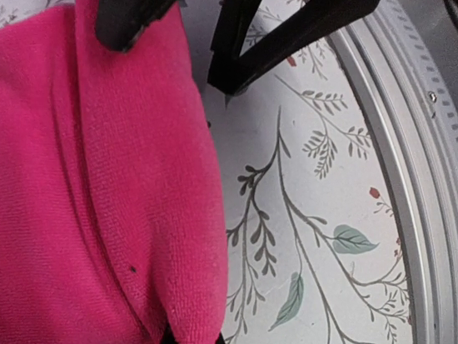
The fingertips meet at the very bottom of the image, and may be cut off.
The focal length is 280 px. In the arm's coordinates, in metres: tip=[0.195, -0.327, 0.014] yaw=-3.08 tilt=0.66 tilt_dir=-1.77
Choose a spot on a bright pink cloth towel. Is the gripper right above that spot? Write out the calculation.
Bright pink cloth towel: pixel (76, 229)
Going straight down, the gripper lands at: (192, 332)
Error right in the image ≈ -0.042 m
Error up in the image ≈ 0.038 m
Image right, in the arm's axes = (cos(yaw), sin(yaw)) = (cos(-3.08), sin(-3.08)) = (-0.998, -0.062)
Image up, in the arm's axes = (-sin(yaw), cos(yaw)) = (0.062, -0.998)
Move = error right × image right + error up × image up = -0.042 × (-0.998, -0.062) + 0.038 × (0.062, -0.998) = (0.044, -0.035) m
Goal = tip + move = (0.195, -0.327) + (0.044, -0.035) = (0.239, -0.362) m
Distance to move = √(0.044² + (-0.035)²) = 0.056 m
Lined up (within 0.02 m)? 0.056 ≥ 0.02, so no
